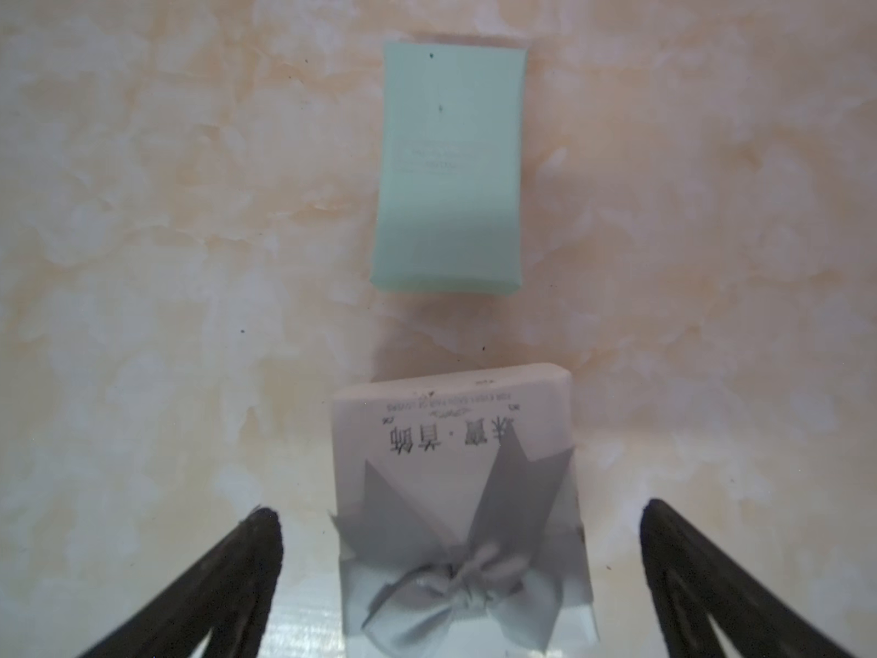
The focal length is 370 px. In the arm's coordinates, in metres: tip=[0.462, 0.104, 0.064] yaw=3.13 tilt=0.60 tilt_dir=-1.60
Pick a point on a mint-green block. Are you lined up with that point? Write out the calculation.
Mint-green block: at (448, 171)
Where the gripper would land if lowered vertically: (462, 511)
Error right in the image ≈ -0.005 m
Error up in the image ≈ 0.099 m
Image right, in the arm's axes = (cos(yaw), sin(yaw)) = (cos(3.13), sin(3.13)) = (-1.000, 0.012)
Image up, in the arm's axes = (-sin(yaw), cos(yaw)) = (-0.012, -1.000)
Move = error right × image right + error up × image up = -0.005 × (-1.000, 0.012) + 0.099 × (-0.012, -1.000) = (0.004, -0.099) m
Target = tip + move = (0.462, 0.104) + (0.004, -0.099) = (0.466, 0.005) m
Distance to move = √(0.004² + (-0.099)²) = 0.099 m
Lined up (within 0.02 m)? 0.099 ≥ 0.02, so no
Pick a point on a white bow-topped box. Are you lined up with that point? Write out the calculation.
White bow-topped box: at (448, 422)
Where the gripper would land if lowered vertically: (462, 511)
Error right in the image ≈ -0.004 m
Error up in the image ≈ 0.023 m
Image right, in the arm's axes = (cos(yaw), sin(yaw)) = (cos(3.13), sin(3.13)) = (-1.000, 0.012)
Image up, in the arm's axes = (-sin(yaw), cos(yaw)) = (-0.012, -1.000)
Move = error right × image right + error up × image up = -0.004 × (-1.000, 0.012) + 0.023 × (-0.012, -1.000) = (0.004, -0.023) m
Target = tip + move = (0.462, 0.104) + (0.004, -0.023) = (0.466, 0.081) m
Distance to move = √(0.004² + (-0.023)²) = 0.023 m
Lined up (within 0.02 m)? 0.023 ≥ 0.02, so no
